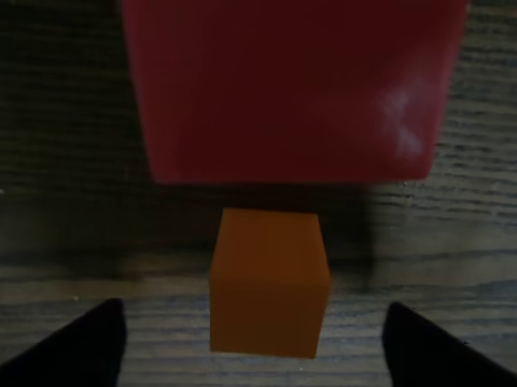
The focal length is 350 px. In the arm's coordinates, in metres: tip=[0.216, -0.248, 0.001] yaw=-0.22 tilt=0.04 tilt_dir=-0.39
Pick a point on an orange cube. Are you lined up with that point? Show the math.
Orange cube: pixel (270, 282)
Going straight down, the gripper lands at: (250, 323)
Gap right in the picture ≈ 0.005 m
Gap up in the picture ≈ 0.028 m
Picture right, in the arm's axes = (cos(yaw), sin(yaw)) = (cos(-0.22), sin(-0.22)) = (0.976, -0.218)
Picture up, in the arm's axes = (-sin(yaw), cos(yaw)) = (0.218, 0.976)
Move = gap right · picture right + gap up · picture up = 0.005 · (0.976, -0.218) + 0.028 · (0.218, 0.976) = (0.011, 0.026) m
Target = tip + move = (0.216, -0.248) + (0.011, 0.026) = (0.227, -0.222) m
Distance to move = √(0.011² + 0.026²) = 0.028 m
Lined up (within 0.02 m)? 0.028 ≥ 0.02, so no
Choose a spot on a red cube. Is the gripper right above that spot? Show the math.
Red cube: pixel (290, 91)
Going straight down, the gripper lands at: (250, 323)
Gap right in the picture ≈ 0.008 m
Gap up in the picture ≈ 0.065 m
Picture right, in the arm's axes = (cos(yaw), sin(yaw)) = (cos(-0.22), sin(-0.22)) = (0.976, -0.218)
Picture up, in the arm's axes = (-sin(yaw), cos(yaw)) = (0.218, 0.976)
Move = gap right · picture right + gap up · picture up = 0.008 · (0.976, -0.218) + 0.065 · (0.218, 0.976) = (0.022, 0.062) m
Target = tip + move = (0.216, -0.248) + (0.022, 0.062) = (0.238, -0.186) m
Distance to move = √(0.022² + 0.062²) = 0.066 m
Lined up (within 0.02 m)? 0.066 ≥ 0.02, so no
